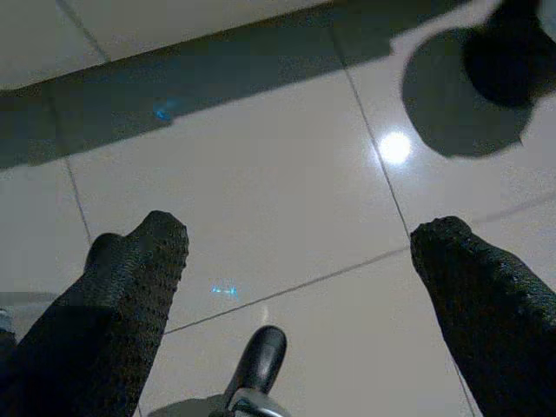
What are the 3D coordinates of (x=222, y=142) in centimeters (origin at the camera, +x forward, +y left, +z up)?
(65.1, 10.4, 11.4)

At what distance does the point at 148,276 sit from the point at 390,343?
641 millimetres

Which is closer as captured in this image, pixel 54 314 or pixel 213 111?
pixel 54 314

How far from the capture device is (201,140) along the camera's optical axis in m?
0.648

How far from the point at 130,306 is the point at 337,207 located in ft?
2.004

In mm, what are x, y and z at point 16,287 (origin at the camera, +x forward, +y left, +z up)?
(588, 444, -141)

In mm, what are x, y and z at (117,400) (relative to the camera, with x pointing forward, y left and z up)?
(64, 30, -36)

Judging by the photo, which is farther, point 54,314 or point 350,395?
point 350,395

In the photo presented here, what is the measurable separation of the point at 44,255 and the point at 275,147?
448mm

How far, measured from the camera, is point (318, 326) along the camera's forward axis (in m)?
0.622

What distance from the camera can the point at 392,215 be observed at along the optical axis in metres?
0.667

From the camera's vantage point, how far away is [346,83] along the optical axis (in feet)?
2.269

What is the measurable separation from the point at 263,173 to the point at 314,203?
0.360 ft

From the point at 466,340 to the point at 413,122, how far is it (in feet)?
2.255

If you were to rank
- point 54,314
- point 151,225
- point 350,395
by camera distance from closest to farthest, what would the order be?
point 54,314 < point 151,225 < point 350,395

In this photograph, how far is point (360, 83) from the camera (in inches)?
27.34

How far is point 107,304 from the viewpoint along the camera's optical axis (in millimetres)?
61

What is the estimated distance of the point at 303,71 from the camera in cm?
68.6

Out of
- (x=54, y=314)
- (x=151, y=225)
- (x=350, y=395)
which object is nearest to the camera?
(x=54, y=314)

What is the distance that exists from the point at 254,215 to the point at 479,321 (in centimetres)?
57.5

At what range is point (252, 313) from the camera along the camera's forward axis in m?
0.615

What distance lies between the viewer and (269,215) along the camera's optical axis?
64.4 centimetres
